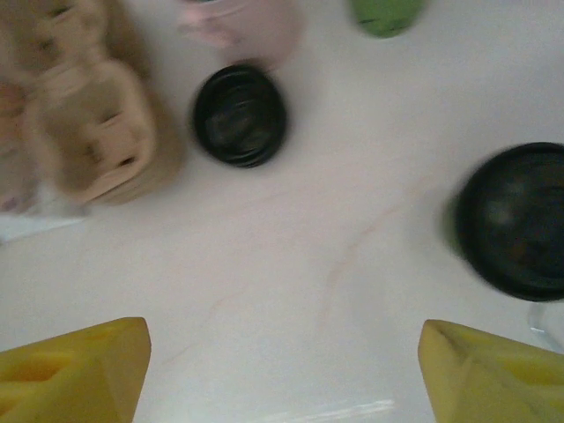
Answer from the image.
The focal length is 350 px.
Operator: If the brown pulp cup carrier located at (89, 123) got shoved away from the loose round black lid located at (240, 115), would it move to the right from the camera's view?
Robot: No.
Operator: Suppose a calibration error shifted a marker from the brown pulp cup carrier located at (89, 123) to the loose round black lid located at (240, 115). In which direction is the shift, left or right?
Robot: Right.
